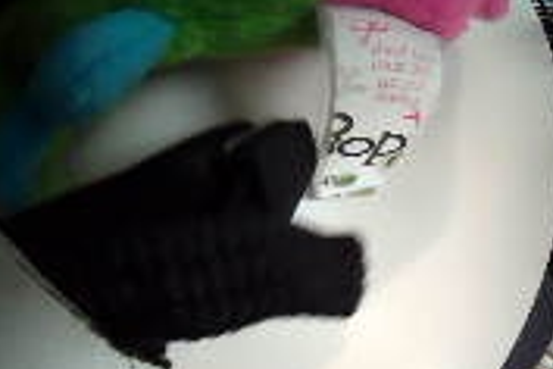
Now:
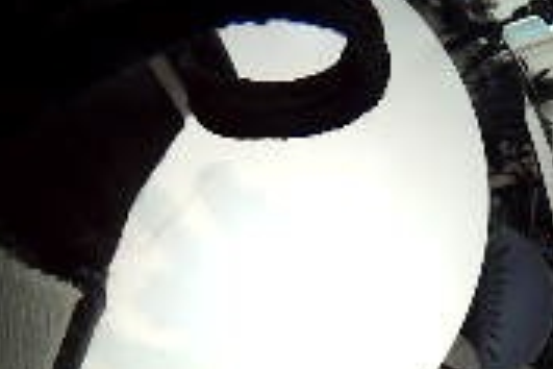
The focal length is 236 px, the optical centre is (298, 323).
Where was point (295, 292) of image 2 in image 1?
out of view
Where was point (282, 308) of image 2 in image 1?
out of view
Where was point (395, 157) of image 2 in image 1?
[489, 328]
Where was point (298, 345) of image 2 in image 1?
out of view
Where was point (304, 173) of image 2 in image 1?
out of view
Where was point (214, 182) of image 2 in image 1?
out of view
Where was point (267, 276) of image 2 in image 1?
out of view
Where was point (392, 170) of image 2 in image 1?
[478, 350]
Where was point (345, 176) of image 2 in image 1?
out of view
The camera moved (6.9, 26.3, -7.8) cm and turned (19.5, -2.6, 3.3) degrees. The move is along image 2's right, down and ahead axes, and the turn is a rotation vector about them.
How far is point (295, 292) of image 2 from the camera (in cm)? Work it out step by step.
Same point in image 1: out of view, so can't triangulate
Estimated depth ≈ 20.5 cm
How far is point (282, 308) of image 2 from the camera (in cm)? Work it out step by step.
Same point in image 1: out of view, so can't triangulate
Estimated depth ≈ 20.2 cm
